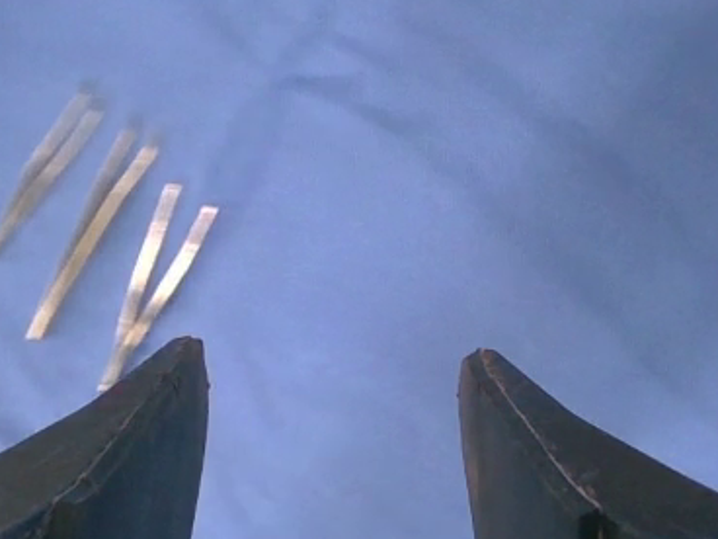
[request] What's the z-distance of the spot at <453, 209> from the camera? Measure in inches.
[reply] approx. 10.2 inches
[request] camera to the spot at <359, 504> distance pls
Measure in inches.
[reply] approx. 11.8 inches
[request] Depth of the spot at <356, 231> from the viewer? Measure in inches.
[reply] approx. 10.9 inches
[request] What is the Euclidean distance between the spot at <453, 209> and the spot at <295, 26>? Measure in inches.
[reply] approx. 3.1 inches
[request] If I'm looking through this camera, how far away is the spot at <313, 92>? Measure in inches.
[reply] approx. 10.7 inches
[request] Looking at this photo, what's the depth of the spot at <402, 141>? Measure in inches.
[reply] approx. 10.3 inches
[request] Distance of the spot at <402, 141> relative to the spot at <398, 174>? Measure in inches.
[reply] approx. 0.4 inches
